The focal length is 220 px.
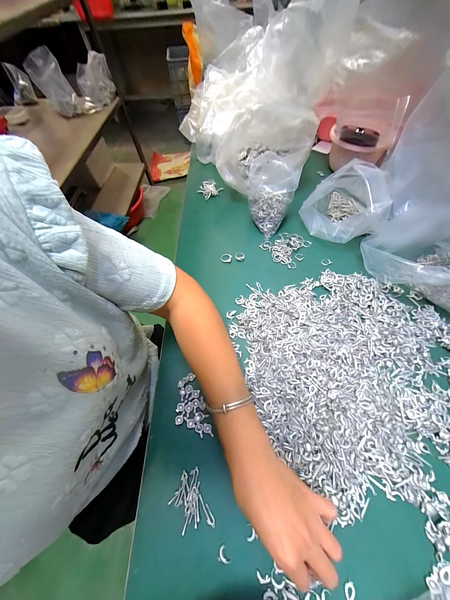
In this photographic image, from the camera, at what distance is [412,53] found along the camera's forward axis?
46.8 cm

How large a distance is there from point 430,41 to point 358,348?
2.194 feet

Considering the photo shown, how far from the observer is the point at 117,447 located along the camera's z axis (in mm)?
258

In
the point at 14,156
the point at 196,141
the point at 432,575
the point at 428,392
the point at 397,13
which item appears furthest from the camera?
the point at 196,141

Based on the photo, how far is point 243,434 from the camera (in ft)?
0.765

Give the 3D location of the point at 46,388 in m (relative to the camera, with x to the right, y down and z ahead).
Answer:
(-0.141, 0.069, 0.170)

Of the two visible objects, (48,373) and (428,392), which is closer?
(48,373)

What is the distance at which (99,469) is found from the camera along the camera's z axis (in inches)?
9.04

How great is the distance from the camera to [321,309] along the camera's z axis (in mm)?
383

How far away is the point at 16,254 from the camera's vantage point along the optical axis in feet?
0.540

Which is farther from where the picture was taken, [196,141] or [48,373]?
[196,141]

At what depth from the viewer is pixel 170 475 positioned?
27.1 cm

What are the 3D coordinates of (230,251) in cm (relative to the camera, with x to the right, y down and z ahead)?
(1.2, -10.7, 47.5)

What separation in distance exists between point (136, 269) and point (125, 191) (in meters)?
1.632

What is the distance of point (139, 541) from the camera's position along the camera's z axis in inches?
9.50

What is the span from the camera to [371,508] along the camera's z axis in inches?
10.07

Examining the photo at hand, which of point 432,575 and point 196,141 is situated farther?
point 196,141

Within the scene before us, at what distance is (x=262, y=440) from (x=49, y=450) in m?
0.195

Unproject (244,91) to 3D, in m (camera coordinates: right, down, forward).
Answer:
(0.050, -0.538, 0.556)

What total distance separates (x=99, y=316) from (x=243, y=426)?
0.202 meters

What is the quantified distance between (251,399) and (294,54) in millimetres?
726

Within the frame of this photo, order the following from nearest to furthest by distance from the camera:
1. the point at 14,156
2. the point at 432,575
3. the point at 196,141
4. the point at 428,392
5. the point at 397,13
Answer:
the point at 14,156 → the point at 432,575 → the point at 428,392 → the point at 397,13 → the point at 196,141

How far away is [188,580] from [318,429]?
0.699 feet
